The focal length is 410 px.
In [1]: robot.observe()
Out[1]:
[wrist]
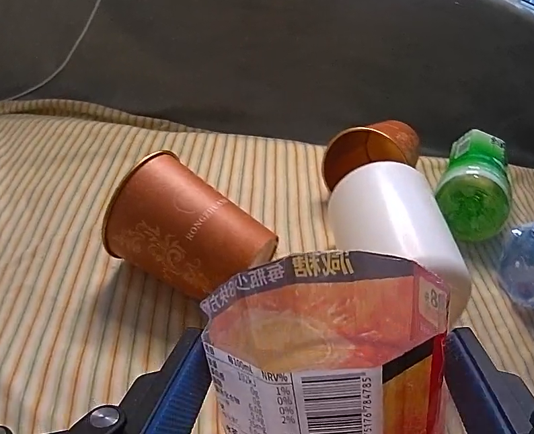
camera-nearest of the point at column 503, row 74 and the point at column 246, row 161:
point at column 246, row 161
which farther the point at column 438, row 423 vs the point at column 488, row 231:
point at column 488, row 231
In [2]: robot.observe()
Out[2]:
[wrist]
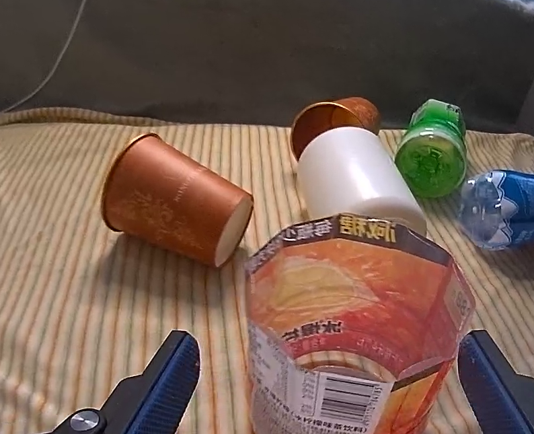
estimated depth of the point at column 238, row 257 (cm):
28.2
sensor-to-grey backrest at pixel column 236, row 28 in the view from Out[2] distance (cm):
42.4
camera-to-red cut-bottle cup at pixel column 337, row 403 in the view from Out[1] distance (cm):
8.6
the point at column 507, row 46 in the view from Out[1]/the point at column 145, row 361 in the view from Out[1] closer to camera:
point at column 145, row 361 in the view from Out[1]
